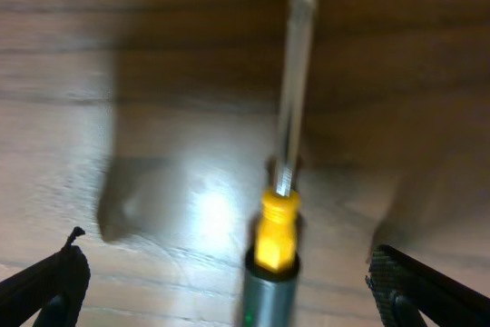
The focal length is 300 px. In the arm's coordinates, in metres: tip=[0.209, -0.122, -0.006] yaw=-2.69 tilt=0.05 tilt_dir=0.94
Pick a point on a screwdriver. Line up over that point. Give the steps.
Screwdriver: at (271, 258)
Going straight down, the gripper lands at: (226, 250)
Error right in the image ≈ 0.014 m
Error up in the image ≈ 0.011 m, after correcting for the viewing angle (in raw pixels, the point is below the landing spot)
Image right, in the arm's axes = (cos(yaw), sin(yaw)) = (cos(-2.69), sin(-2.69)) = (-0.900, -0.436)
Image up, in the arm's axes = (-sin(yaw), cos(yaw)) = (0.436, -0.900)
Move = error right × image right + error up × image up = 0.014 × (-0.900, -0.436) + 0.011 × (0.436, -0.900) = (-0.008, -0.016) m
Goal = tip + move = (0.209, -0.122) + (-0.008, -0.016) = (0.201, -0.138) m
Distance to move = √((-0.008)² + (-0.016)²) = 0.018 m
Already lined up (within 0.02 m)? 0.018 < 0.02, so yes
